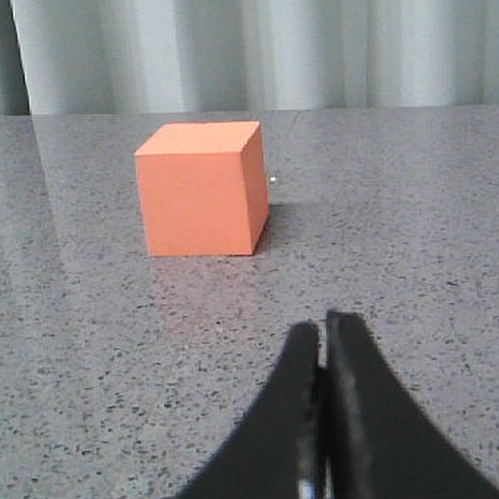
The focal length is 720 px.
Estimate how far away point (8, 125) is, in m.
0.700
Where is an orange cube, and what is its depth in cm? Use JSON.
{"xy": [199, 170], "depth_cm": 39.1}
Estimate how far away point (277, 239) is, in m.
0.425
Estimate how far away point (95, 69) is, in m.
0.751
